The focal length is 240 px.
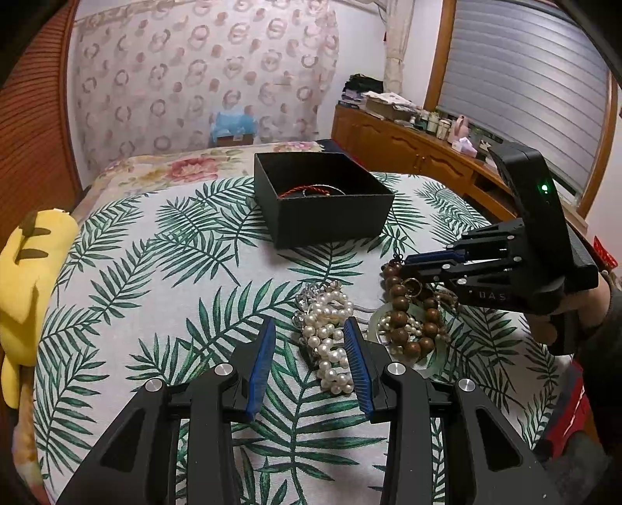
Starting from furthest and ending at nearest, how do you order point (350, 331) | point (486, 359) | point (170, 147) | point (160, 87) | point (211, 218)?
point (170, 147), point (160, 87), point (211, 218), point (486, 359), point (350, 331)

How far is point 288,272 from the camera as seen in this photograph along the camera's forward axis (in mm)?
214

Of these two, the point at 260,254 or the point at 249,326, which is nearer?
the point at 249,326

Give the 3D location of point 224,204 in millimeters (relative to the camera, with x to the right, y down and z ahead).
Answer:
(-108, -75, 279)

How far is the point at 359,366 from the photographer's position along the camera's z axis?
0.09 m

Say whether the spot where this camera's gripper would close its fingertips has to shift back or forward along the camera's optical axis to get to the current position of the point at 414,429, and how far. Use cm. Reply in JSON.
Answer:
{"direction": "back", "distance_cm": 8.1}

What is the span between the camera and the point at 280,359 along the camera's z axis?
15.4 centimetres

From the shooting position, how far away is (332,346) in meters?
0.15

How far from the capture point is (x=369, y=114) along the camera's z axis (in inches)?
64.72

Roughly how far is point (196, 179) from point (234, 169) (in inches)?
7.49

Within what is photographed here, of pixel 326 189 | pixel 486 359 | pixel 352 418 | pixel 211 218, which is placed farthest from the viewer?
pixel 326 189

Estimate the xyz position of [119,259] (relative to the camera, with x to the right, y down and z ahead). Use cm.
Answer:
(-20.2, -0.5, 19.2)

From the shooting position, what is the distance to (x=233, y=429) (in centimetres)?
11.4

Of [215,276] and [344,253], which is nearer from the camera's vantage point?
[215,276]

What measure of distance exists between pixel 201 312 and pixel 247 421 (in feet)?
0.41

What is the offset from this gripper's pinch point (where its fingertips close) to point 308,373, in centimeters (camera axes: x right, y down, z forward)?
(-0.2, 3.9, 1.9)

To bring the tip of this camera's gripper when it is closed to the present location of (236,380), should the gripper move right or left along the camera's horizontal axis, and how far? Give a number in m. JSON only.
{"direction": "left", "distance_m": 0.026}

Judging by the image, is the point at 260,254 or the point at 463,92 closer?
the point at 260,254

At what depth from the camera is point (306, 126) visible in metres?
1.96

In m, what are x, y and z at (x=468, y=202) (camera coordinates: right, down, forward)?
(0.938, -0.372, 1.167)

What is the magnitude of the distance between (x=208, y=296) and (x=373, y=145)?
188.6 centimetres

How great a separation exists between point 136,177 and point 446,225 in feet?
4.02

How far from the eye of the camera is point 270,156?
0.28 meters

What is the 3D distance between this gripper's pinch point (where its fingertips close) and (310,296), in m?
0.05

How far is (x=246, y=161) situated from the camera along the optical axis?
3.599ft

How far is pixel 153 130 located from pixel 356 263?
2.08 meters

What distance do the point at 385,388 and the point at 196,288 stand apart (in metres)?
0.17
